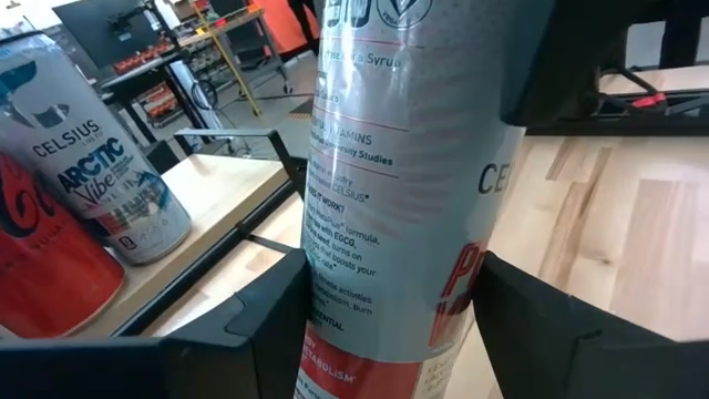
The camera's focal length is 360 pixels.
(1) Would moving the gripper 6 centimetres in its pointing direction leave it still before the red cola can at pixel (60, 272)? Reply YES or NO.
Solution: YES
(2) Homework: given the wrist camera view, must the robot's hand move up or down to point directly at the red cola can at pixel (60, 272)?
Solution: Shift down, then it points at the red cola can at pixel (60, 272).
(3) Where is the red cola can at pixel (60, 272) left-right relative to the gripper fingers, and how far?
Solution: I'd say 18.3 centimetres left.
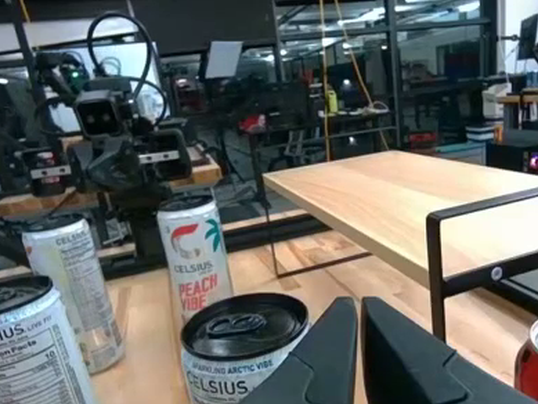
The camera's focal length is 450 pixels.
(4) Would moving the gripper 20 centimetres in its pointing direction leave it still before the black-topped can at pixel (10, 331)? Reply YES or NO.
Solution: NO
(5) Homework: given the wrist camera view, must the robot's hand move up or down to point directly at the black lid at pixel (249, 324)?
Solution: Shift down, then it points at the black lid at pixel (249, 324).
(6) Where is the black-topped can at pixel (10, 331) left-right relative to the gripper fingers, and how far?
Solution: I'd say 17.7 centimetres left.
